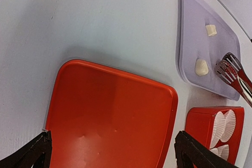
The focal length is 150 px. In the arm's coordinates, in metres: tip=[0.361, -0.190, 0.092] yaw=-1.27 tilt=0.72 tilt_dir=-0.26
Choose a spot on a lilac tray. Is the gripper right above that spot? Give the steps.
Lilac tray: at (194, 32)
Spot straight below the gripper: (84, 120)
Offset right in the picture: about 0.221 m
Offset up in the picture: about 0.153 m
Picture right, in the arm's axes = (cos(yaw), sin(yaw)) = (cos(-1.27), sin(-1.27)) = (0.296, -0.955)
Picture up, in the arm's axes = (-sin(yaw), cos(yaw)) = (0.955, 0.296)
Move = offset right * picture right + offset up * picture up = 0.221 * (0.296, -0.955) + 0.153 * (0.955, 0.296) = (0.212, -0.166) m
New position = tip + move = (0.361, -0.190) + (0.212, -0.166) = (0.573, -0.356) m
Length of the move = sqrt(0.212^2 + (-0.166)^2) = 0.269 m
Lined up (within 0.02 m)? 0.269 >= 0.02, so no
